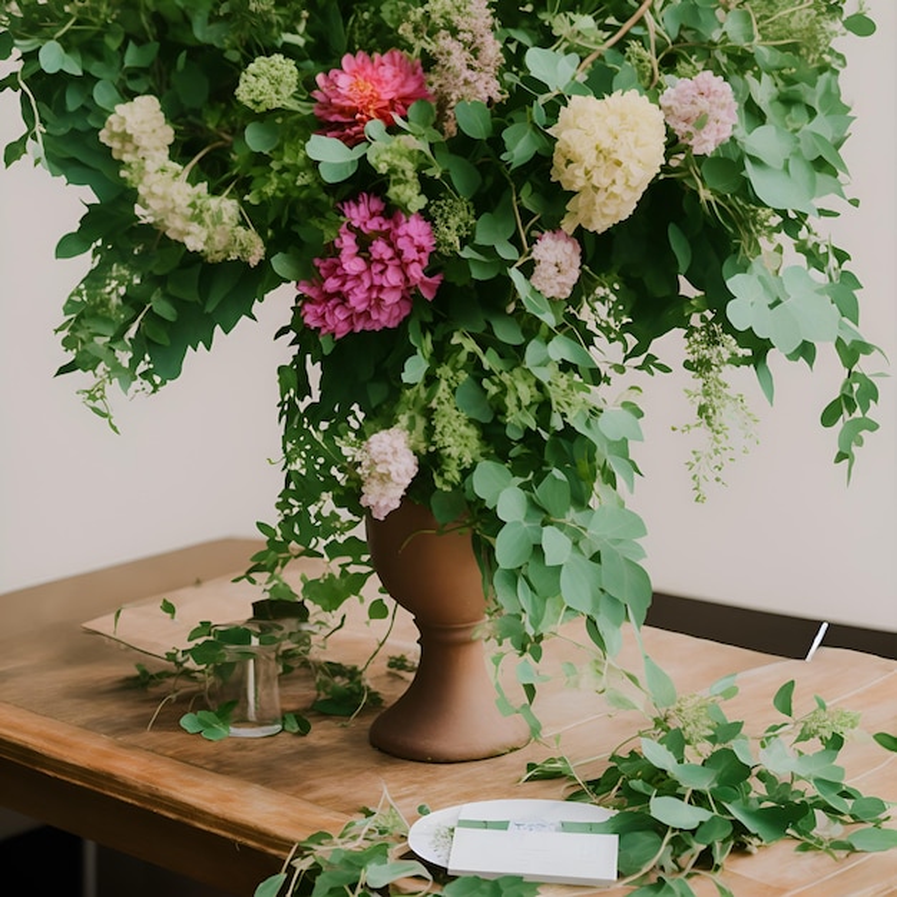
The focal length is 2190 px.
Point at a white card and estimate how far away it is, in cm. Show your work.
Position in the image: (532, 848)
Opposite edges: (452, 840), (615, 859)
Span in the image = sqrt((615 - 452)^2 + (859 - 840)^2) = 164 px
Real span: about 15.0 cm
Distance from the camera = focal length * real span / span in the image = 2190 * 15.0 / 164 = 200.3 cm
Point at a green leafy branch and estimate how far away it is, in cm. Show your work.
Position in the image: (727, 791)
Opposite edges: (526, 777), (896, 745)
Span in the image = sqrt((896 - 526)^2 + (777 - 745)^2) = 371 px
Real span: about 35.3 cm
Distance from the camera = focal length * real span / span in the image = 2190 * 35.3 / 371 = 208.4 cm
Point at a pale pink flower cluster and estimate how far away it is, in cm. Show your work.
Position in the image: (174, 188)
Opposite edges: (112, 113), (250, 264)
Span in the image = sqrt((250 - 112)^2 + (264 - 113)^2) = 205 px
Real span: about 19.7 cm
Distance from the camera = focal length * real span / span in the image = 2190 * 19.7 / 205 = 210.5 cm
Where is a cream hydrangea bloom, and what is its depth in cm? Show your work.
Position in the image: (606, 156)
Opposite edges: (583, 227), (628, 90)
Span in the image = sqrt((628 - 583)^2 + (227 - 90)^2) = 144 px
Real span: about 13.1 cm
Distance from the camera = focal length * real span / span in the image = 2190 * 13.1 / 144 = 199.2 cm
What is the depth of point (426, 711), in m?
2.330
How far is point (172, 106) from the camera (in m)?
2.181
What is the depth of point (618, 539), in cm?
209.9
